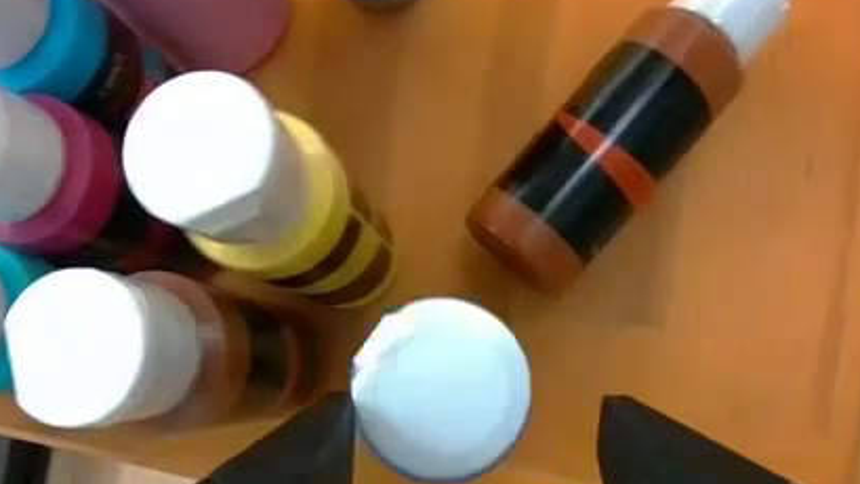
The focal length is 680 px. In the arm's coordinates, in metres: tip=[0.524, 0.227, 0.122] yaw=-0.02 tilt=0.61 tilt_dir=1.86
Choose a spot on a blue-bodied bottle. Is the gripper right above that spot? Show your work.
Blue-bodied bottle: pixel (442, 388)
Where the gripper would land: (481, 438)
Gap right in the picture: about -0.004 m
Gap up in the picture: about 0.007 m
Picture right, in the arm's axes = (cos(yaw), sin(yaw)) = (cos(-0.02), sin(-0.02)) = (1.000, -0.020)
Picture up, in the arm's axes = (-sin(yaw), cos(yaw)) = (0.020, 1.000)
Move = gap right * picture right + gap up * picture up = -0.004 * (1.000, -0.020) + 0.007 * (0.020, 1.000) = (-0.004, 0.007) m
Target = tip + move = (0.524, 0.227) + (-0.004, 0.007) = (0.520, 0.234) m
Distance to move = sqrt((-0.004)^2 + 0.007^2) = 0.008 m
Lined up (within 0.02 m)? 0.008 < 0.02, so yes
